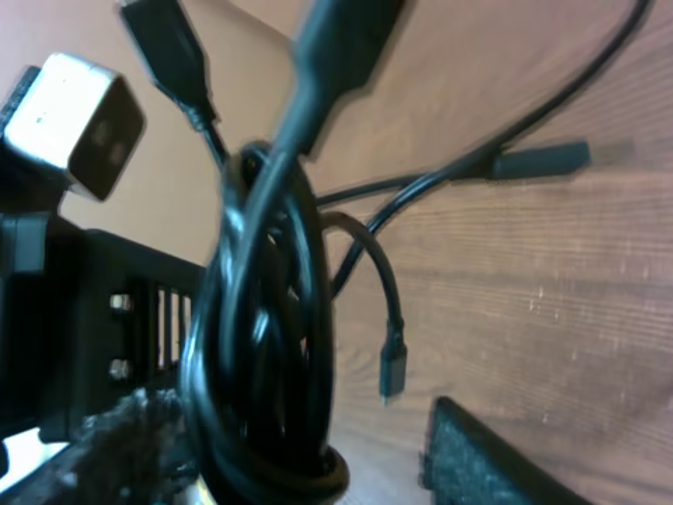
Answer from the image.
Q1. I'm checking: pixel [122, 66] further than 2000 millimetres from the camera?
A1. No

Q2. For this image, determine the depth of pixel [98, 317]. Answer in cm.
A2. About 13.5 centimetres

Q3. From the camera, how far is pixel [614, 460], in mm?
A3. About 244 millimetres

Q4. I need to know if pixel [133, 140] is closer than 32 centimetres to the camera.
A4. Yes

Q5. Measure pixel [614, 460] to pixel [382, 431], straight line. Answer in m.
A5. About 0.200 metres

